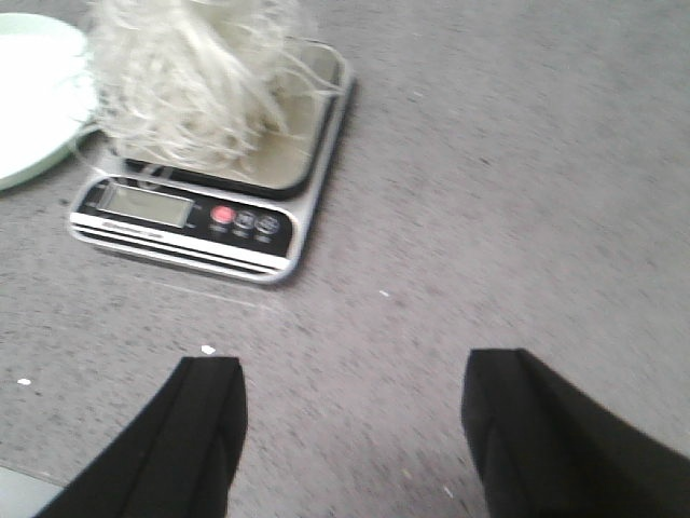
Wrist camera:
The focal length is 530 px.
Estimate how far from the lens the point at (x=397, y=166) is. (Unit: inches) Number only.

15.3

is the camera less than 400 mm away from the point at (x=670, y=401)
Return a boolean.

true

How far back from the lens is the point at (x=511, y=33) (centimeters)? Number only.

47.1

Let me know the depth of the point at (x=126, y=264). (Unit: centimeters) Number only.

34.4

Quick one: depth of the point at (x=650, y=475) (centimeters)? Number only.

6.8

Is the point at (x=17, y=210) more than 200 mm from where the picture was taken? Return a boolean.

true

